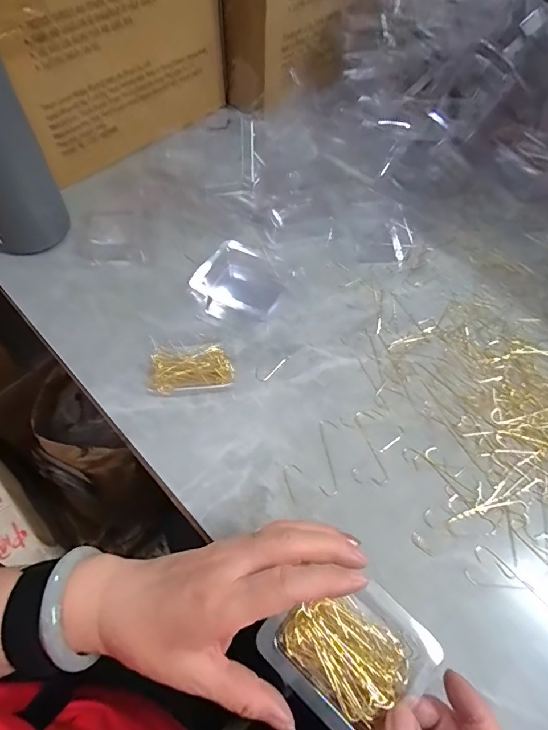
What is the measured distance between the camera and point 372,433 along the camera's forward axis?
363mm

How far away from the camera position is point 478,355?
0.408 m

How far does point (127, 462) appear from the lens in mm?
705

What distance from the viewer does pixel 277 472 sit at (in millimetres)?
344

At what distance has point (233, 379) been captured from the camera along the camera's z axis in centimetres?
37.9

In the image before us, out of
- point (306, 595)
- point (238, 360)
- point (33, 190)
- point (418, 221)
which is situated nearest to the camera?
point (306, 595)

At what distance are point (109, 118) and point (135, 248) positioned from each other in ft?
0.584

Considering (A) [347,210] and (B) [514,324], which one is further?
(A) [347,210]

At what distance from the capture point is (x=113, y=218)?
19.43 inches

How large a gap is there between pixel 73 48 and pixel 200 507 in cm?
47.4

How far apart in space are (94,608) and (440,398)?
30.6 centimetres

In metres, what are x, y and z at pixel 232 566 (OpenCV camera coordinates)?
(-0.023, 0.112, 0.239)

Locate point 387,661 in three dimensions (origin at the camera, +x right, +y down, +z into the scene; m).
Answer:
(0.066, 0.172, 0.249)

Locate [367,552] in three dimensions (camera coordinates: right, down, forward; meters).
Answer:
(0.068, 0.136, 0.313)

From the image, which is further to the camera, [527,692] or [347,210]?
[347,210]

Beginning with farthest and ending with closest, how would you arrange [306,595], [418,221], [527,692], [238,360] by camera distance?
[418,221] → [238,360] → [527,692] → [306,595]

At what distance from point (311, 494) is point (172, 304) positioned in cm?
23.0

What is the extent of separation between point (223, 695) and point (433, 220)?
48.9 cm

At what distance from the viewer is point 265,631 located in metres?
0.249

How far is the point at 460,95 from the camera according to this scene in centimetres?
53.6

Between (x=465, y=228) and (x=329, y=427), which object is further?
(x=465, y=228)

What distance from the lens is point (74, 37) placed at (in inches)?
17.22

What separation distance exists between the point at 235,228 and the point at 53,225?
0.201 m
